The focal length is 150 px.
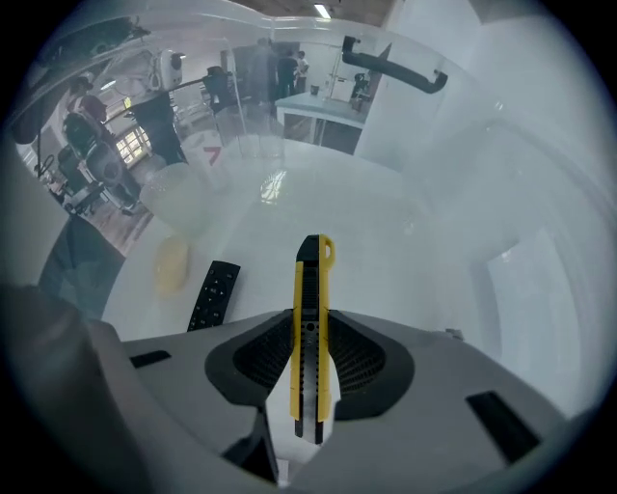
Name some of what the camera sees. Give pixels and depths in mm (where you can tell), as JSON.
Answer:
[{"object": "yellow-and-black knife", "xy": [311, 371], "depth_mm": 94}, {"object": "utility knife", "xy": [311, 328], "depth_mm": 107}, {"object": "black remote", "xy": [212, 295]}, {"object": "white table", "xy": [414, 270], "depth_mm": 247}, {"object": "worktop", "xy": [406, 232], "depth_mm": 281}]

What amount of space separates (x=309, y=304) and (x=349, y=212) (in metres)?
0.221

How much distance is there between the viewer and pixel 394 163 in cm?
36.9

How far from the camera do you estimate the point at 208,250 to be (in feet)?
0.727

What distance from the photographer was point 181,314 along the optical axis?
171 millimetres

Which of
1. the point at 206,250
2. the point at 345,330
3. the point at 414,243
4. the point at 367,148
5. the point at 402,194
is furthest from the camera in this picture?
the point at 367,148

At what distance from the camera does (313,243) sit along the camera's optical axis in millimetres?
129

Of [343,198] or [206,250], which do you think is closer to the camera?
[206,250]

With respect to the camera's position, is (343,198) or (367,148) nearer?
(343,198)

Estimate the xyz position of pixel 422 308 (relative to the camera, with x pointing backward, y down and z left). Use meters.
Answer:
(-0.221, 0.119, -0.212)

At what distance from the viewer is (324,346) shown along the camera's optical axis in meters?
0.100

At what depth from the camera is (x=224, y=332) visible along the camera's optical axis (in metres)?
0.067

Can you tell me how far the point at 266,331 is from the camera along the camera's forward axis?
76mm

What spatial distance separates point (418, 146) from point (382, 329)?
473 mm

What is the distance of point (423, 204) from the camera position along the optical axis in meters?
0.332

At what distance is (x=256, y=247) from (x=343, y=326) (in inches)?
7.29

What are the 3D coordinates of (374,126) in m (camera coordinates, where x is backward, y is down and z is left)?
(-0.332, -0.338, -0.186)

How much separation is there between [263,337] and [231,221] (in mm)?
230
